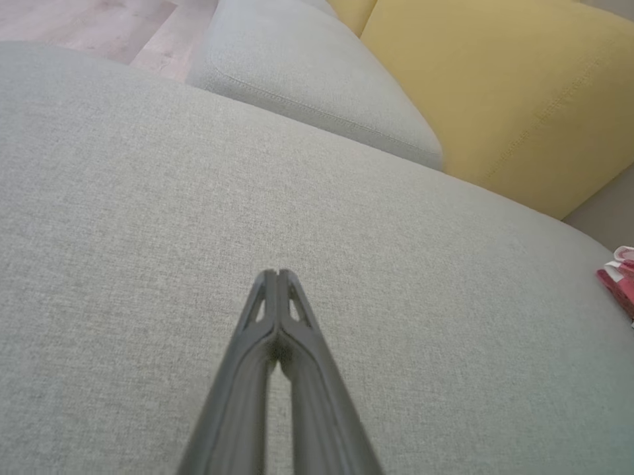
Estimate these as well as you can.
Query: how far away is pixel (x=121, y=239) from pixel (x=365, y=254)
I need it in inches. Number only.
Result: 7.1
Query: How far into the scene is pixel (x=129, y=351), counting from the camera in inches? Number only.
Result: 5.8
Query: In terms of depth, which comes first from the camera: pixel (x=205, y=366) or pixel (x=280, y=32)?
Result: pixel (x=205, y=366)
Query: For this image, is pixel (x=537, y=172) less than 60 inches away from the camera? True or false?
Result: true
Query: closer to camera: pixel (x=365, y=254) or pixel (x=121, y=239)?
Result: pixel (x=121, y=239)
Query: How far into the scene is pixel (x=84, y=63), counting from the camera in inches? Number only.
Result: 12.8
